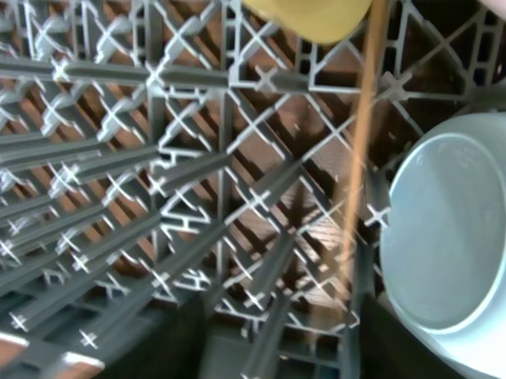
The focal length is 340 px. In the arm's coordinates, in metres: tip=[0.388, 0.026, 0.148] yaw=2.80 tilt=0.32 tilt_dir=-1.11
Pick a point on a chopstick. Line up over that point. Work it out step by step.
Chopstick: at (361, 158)
Where the gripper would land: (324, 192)
Error right in the image ~ 0.022 m
Error up in the image ~ 0.025 m
Image right, in the arm's axes = (cos(yaw), sin(yaw)) = (cos(2.80), sin(2.80)) = (-0.942, 0.335)
Image up, in the arm's axes = (-sin(yaw), cos(yaw)) = (-0.335, -0.942)
Move = error right * image right + error up * image up = 0.022 * (-0.942, 0.335) + 0.025 * (-0.335, -0.942) = (-0.029, -0.016) m
New position = tip + move = (0.388, 0.026) + (-0.029, -0.016) = (0.359, 0.010) m
Distance to move = sqrt((-0.029)**2 + (-0.016)**2) = 0.033 m
Already lined up (within 0.02 m)? 0.033 >= 0.02, so no
